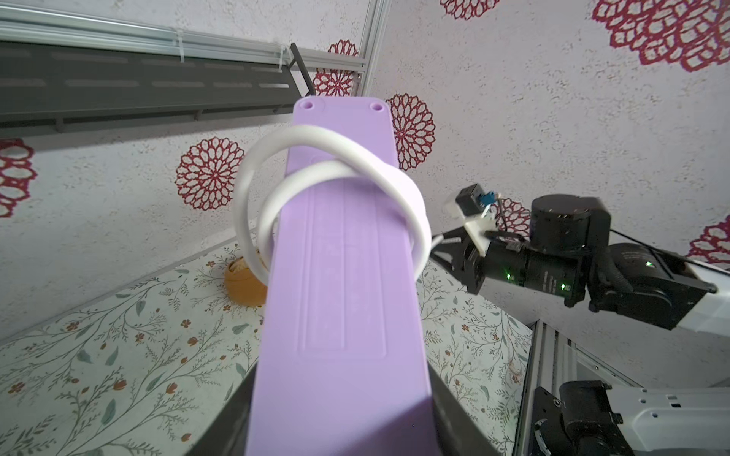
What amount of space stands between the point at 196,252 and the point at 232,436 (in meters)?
0.64

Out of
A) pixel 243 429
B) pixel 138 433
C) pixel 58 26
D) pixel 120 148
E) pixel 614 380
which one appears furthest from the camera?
pixel 614 380

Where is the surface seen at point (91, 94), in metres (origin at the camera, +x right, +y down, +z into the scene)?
(-0.293, -0.141, 0.291)

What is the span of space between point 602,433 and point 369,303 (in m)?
0.55

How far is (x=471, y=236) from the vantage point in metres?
0.36

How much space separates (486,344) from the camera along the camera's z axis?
0.59 m

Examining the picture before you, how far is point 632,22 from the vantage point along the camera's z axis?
0.44 m

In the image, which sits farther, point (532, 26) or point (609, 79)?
point (532, 26)

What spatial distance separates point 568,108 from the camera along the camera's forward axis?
0.52 meters

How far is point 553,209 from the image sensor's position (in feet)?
0.98

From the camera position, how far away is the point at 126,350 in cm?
42.1

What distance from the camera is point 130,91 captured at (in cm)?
31.9

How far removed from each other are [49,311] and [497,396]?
2.715 feet

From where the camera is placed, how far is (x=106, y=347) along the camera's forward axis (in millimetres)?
417

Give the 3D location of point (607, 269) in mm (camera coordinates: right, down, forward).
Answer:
(292, 46, 284)

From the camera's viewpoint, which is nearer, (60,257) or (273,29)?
(60,257)

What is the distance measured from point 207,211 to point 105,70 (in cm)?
31.7

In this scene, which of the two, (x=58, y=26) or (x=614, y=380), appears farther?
(x=614, y=380)

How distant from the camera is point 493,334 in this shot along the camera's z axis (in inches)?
24.23

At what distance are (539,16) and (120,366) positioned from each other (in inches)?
37.83

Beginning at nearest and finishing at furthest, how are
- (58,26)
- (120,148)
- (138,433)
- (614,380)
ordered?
(58,26), (138,433), (120,148), (614,380)

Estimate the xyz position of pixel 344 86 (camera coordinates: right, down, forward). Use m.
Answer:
(-0.008, -0.372, 0.725)

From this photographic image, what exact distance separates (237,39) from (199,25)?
5.5 centimetres
